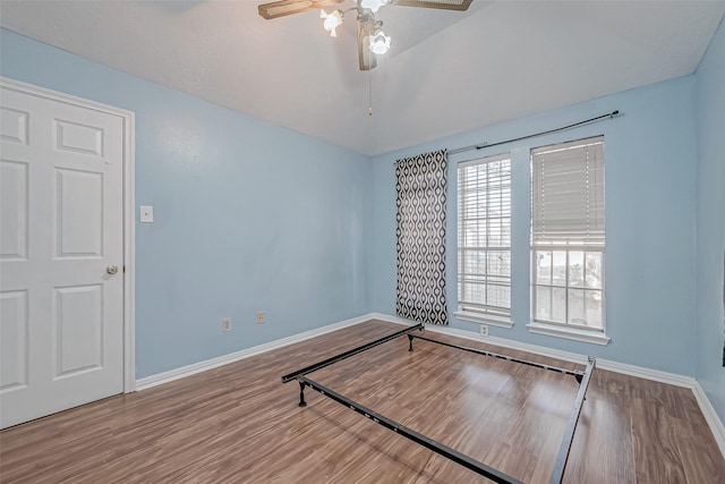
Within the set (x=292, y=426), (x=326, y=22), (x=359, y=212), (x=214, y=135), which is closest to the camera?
(x=326, y=22)

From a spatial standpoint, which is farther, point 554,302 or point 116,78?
point 554,302

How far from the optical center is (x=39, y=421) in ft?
6.65

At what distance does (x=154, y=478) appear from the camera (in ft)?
5.07

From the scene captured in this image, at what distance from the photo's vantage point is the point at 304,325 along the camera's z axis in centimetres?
380

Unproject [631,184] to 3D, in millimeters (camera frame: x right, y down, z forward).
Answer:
(2511, -539, 2719)

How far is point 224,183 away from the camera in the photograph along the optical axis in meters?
3.07

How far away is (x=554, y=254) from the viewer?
3197 mm

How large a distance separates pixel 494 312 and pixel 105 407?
387 cm

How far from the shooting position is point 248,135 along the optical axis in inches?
129

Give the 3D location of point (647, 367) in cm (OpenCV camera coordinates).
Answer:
(257, 113, 263)

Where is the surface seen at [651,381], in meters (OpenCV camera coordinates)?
(2.55, 1.23, 2.56)

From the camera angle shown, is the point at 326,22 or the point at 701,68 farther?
the point at 701,68

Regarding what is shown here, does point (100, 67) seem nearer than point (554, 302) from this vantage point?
Yes

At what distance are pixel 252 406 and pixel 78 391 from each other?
1.31 m

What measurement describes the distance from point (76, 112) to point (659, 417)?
190 inches

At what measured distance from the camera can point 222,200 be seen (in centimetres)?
305

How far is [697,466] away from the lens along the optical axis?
5.33ft

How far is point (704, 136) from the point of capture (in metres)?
2.25

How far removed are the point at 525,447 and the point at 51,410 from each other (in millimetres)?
3247

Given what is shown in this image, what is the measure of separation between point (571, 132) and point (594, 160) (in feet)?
1.22

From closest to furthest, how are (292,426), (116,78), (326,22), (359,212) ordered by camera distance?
(326,22) → (292,426) → (116,78) → (359,212)

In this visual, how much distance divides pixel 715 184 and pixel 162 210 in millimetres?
4302
